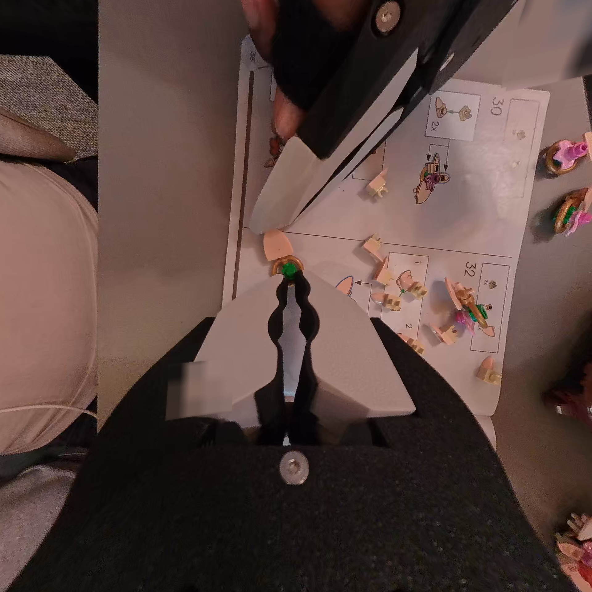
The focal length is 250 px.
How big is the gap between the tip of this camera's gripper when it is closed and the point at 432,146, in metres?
0.113

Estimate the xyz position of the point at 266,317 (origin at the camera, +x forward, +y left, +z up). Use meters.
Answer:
(0.094, 0.011, -0.008)

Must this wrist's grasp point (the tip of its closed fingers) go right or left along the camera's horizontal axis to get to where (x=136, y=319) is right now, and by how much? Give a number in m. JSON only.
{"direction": "left", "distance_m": 0.095}

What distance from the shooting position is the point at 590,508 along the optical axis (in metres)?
0.166

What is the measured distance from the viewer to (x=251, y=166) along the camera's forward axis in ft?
0.476

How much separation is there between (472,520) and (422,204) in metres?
0.149

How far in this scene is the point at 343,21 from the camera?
0.242 feet

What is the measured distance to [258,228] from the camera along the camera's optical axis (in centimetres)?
13.2

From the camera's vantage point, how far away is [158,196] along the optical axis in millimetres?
146

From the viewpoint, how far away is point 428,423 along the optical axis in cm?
6.1

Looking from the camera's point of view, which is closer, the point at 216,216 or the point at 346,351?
the point at 346,351

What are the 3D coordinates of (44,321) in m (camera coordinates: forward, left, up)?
(0.184, 0.186, -0.019)

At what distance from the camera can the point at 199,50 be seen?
14.0 centimetres

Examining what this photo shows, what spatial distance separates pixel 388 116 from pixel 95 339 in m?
0.256

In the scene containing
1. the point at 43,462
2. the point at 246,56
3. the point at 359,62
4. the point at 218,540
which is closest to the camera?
the point at 218,540

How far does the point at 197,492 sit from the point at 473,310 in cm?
15.4

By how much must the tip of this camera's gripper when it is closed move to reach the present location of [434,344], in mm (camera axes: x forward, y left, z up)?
(12, -88, -41)

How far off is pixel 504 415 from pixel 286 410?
140mm

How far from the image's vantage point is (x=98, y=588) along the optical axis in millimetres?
36

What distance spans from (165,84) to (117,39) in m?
0.034

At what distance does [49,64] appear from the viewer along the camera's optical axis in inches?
30.93

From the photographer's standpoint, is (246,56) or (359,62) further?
(246,56)

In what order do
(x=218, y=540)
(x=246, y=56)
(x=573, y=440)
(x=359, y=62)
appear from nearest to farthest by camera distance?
(x=218, y=540), (x=359, y=62), (x=246, y=56), (x=573, y=440)

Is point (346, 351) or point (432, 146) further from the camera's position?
point (432, 146)

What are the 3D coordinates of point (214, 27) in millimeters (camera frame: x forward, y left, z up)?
(139, 46, 150)

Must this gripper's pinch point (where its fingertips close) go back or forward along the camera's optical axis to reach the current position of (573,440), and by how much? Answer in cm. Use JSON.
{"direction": "forward", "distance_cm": 1.9}

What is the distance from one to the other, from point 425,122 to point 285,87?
102mm
